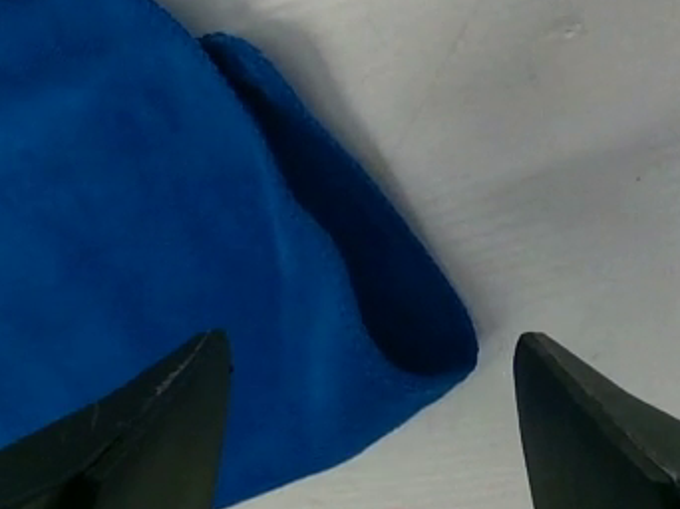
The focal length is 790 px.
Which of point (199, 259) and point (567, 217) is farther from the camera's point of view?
point (199, 259)

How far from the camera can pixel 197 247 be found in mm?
230

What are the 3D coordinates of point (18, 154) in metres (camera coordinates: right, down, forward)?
(-0.096, -0.030, 0.238)

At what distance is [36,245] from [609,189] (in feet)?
0.568

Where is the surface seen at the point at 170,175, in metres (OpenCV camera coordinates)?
(-0.048, -0.022, 0.223)

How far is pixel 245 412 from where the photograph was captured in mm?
248

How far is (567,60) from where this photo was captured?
0.179m

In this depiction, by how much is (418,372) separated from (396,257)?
3.3 cm

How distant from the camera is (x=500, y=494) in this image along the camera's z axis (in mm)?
232

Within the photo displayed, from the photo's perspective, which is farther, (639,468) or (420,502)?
(420,502)

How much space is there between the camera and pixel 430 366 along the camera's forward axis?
216mm

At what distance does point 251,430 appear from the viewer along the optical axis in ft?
0.819

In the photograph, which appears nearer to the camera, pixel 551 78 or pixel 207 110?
pixel 551 78

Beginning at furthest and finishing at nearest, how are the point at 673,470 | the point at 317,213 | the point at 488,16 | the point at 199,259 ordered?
the point at 199,259 > the point at 317,213 > the point at 488,16 > the point at 673,470

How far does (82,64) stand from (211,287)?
0.072 metres

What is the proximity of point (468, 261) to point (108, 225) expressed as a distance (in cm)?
10.8

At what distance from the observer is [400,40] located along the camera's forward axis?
0.624 feet

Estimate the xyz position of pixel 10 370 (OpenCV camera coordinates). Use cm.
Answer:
(-11.4, 4.0, 27.6)

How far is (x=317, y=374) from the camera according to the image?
9.14 inches

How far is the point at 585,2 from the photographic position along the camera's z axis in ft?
0.567

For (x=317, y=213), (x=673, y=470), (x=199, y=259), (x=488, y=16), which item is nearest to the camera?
(x=673, y=470)

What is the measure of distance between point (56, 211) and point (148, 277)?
1.37 inches

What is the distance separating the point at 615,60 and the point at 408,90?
0.050 metres
